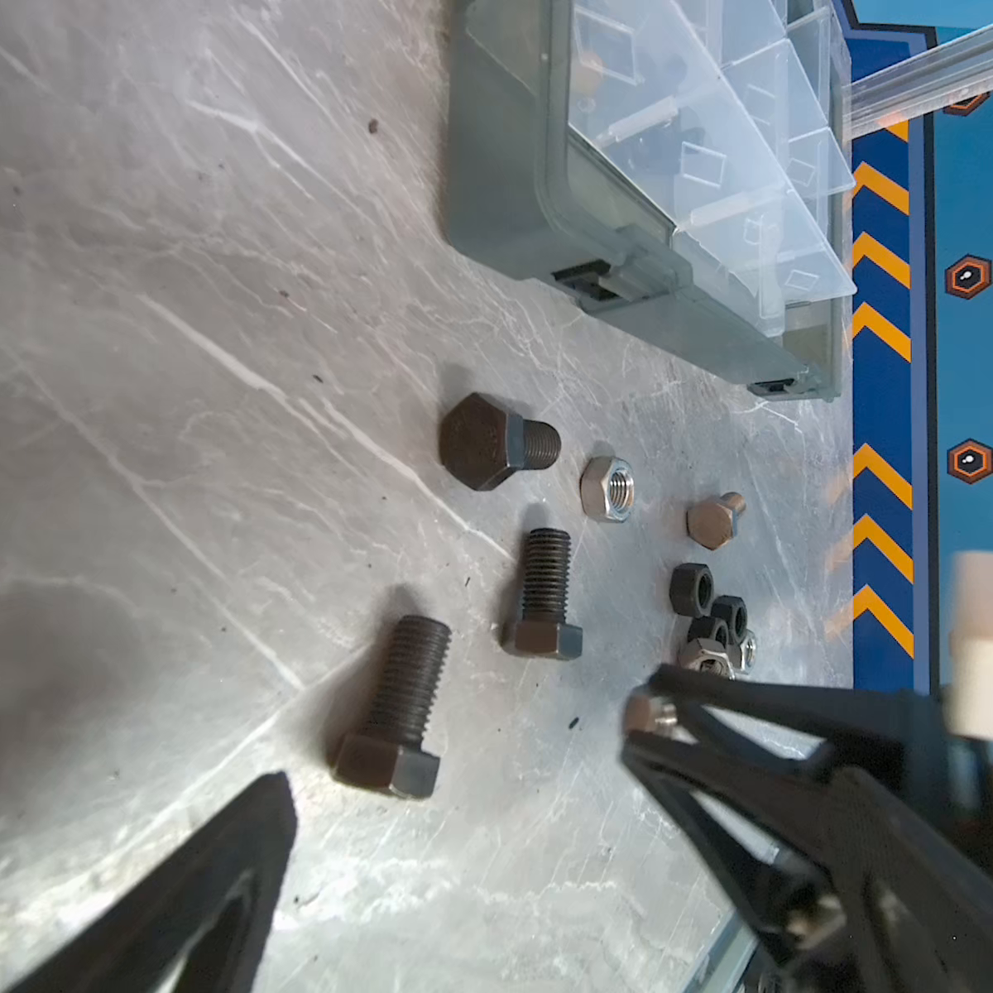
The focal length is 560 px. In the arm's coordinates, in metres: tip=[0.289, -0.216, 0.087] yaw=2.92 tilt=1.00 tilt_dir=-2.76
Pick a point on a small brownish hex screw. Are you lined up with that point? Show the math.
Small brownish hex screw: at (712, 520)
Going straight down, the gripper lands at: (321, 710)
Error right in the picture ~ 0.205 m
Error up in the picture ~ 0.042 m
Picture right, in the arm's axes = (cos(yaw), sin(yaw)) = (cos(2.92), sin(2.92)) = (-0.976, 0.220)
Picture up, in the arm's axes = (-sin(yaw), cos(yaw)) = (-0.220, -0.976)
Move = error right * picture right + error up * picture up = 0.205 * (-0.976, 0.220) + 0.042 * (-0.220, -0.976) = (-0.209, 0.004) m
Goal = tip + move = (0.289, -0.216) + (-0.209, 0.004) = (0.080, -0.212) m
Length of the move = sqrt((-0.209)**2 + 0.004**2) = 0.209 m
Lined up (within 0.02 m)? 0.209 >= 0.02, so no
